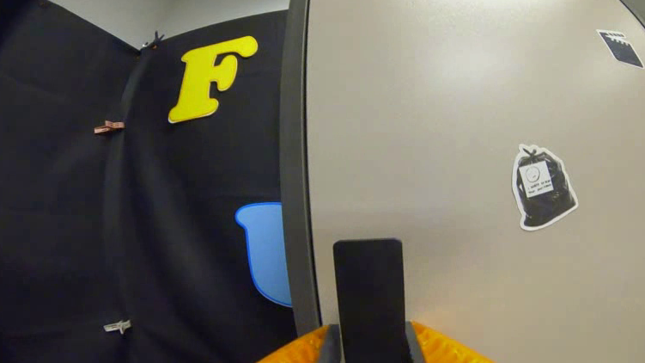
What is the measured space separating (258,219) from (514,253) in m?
0.49

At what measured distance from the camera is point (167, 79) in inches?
26.76

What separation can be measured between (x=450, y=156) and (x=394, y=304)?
81 millimetres

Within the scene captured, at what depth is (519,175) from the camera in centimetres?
11.0

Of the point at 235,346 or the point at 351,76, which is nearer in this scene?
the point at 351,76

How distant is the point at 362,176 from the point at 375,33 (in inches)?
3.77

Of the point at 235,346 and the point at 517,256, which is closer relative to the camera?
the point at 517,256

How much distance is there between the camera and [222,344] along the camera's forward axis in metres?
0.55

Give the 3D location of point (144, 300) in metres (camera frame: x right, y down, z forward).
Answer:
(-0.512, 0.352, 0.578)

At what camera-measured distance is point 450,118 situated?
122mm

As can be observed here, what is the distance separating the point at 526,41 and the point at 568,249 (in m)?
0.14

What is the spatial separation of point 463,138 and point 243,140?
521mm

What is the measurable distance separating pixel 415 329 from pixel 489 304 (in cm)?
4.1

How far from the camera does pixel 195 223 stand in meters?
0.59

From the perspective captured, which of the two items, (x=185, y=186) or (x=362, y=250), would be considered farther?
(x=185, y=186)

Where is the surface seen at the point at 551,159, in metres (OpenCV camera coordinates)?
(0.117, -0.016, 0.106)

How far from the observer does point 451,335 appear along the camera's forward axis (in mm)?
109

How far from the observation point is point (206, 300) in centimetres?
56.0

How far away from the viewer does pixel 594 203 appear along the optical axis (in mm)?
95

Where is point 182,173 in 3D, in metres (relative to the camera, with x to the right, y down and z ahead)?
(-0.349, -0.028, 0.621)

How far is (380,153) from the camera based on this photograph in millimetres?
128
